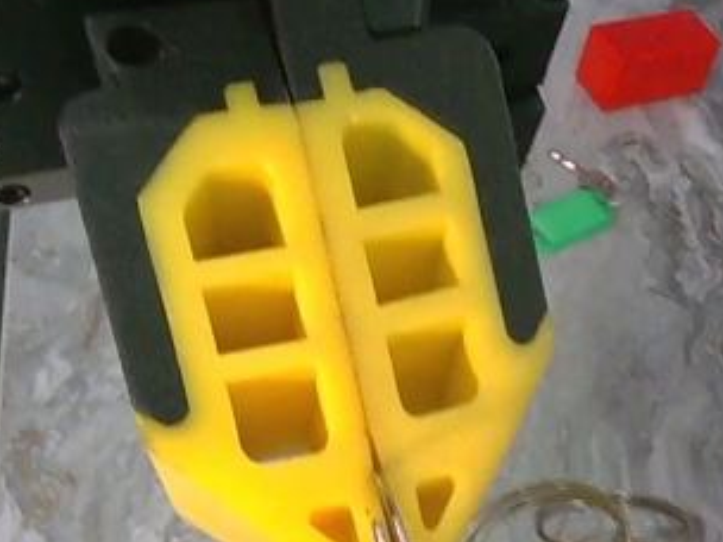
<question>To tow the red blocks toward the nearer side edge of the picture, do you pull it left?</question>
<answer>no</answer>
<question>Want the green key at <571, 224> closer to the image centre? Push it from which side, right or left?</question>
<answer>right</answer>
